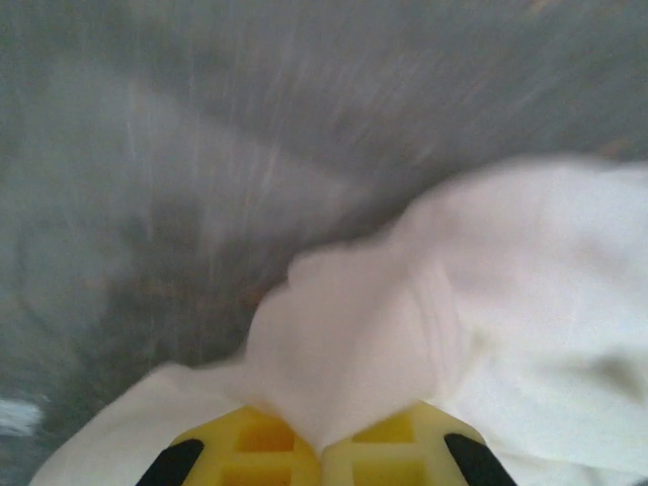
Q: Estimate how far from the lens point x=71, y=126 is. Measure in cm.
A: approximately 17.0 centimeters
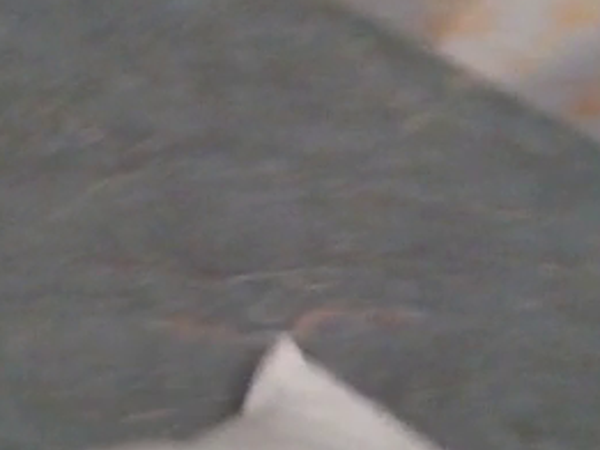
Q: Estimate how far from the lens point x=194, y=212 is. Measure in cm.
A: approximately 52.4 centimeters
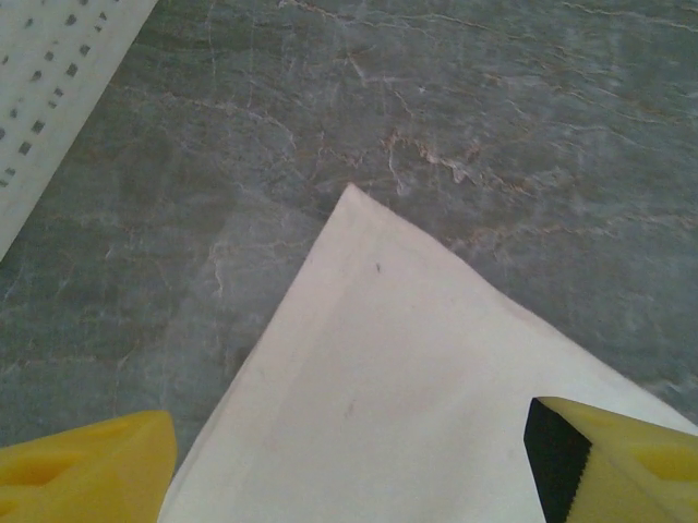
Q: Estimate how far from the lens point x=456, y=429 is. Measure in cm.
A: approximately 17.1 centimeters
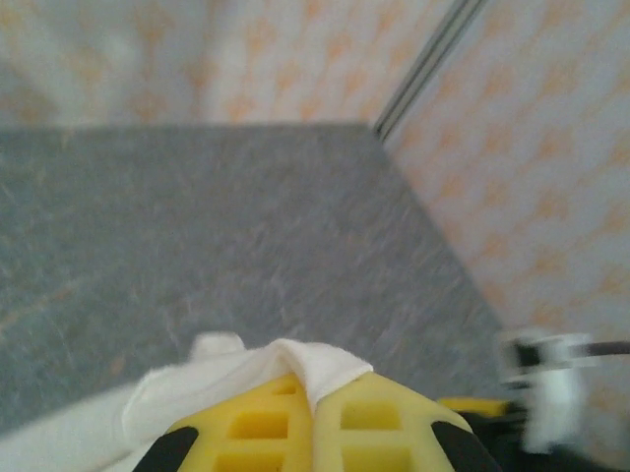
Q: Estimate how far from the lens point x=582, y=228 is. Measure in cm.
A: approximately 56.7 centimeters
